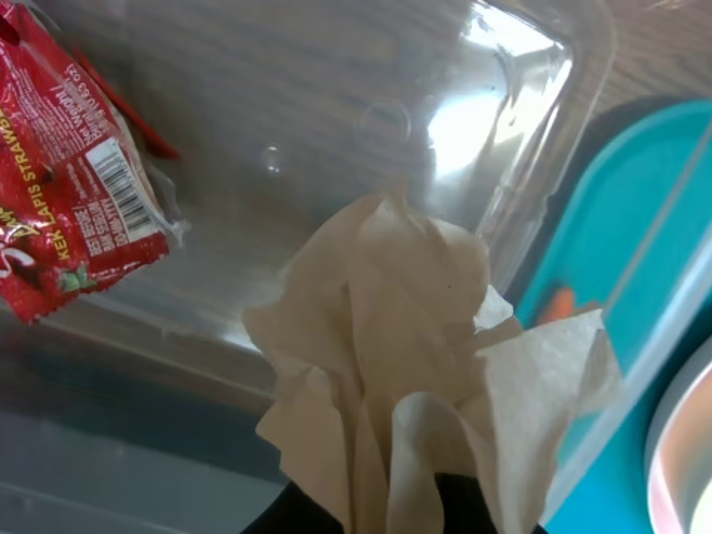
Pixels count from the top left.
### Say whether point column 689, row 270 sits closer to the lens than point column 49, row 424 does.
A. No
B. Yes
B.

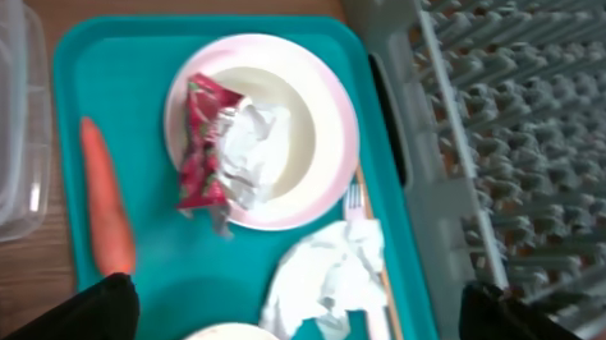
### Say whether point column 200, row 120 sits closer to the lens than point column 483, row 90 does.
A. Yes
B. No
A.

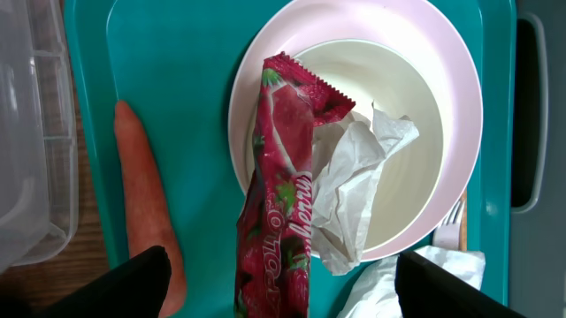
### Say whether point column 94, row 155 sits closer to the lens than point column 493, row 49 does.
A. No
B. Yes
B.

